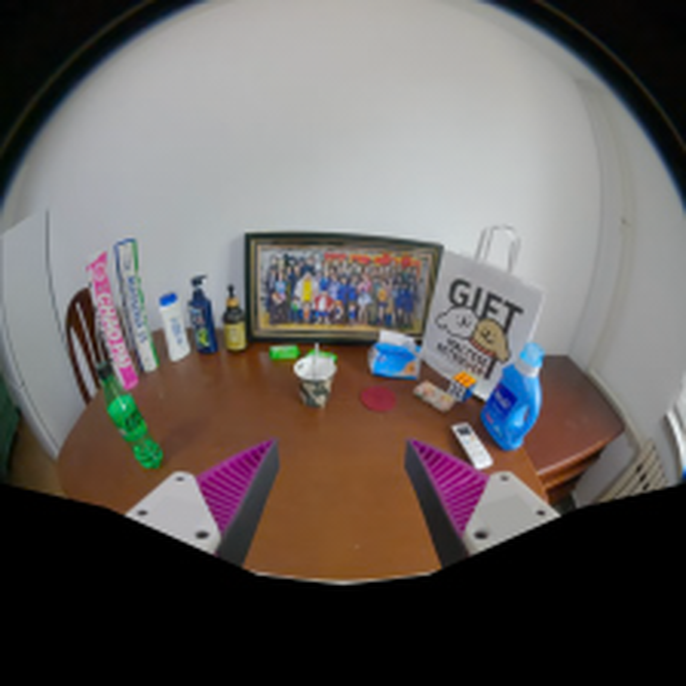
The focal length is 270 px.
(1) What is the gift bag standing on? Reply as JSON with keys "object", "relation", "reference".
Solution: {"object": "gift bag", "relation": "on", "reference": "table"}
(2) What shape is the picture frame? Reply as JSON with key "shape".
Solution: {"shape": "rectangular"}
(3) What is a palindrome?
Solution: A palindrome is a word or phrase that reads the same forwards and backwards, such as "level".
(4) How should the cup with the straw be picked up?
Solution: Grip it gently around the sides and keep it upright, so it isn't crushed and nothing spills.
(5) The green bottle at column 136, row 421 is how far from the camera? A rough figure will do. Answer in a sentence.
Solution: The scene depth at the green bottle at column 136, row 421 is 345 mm.
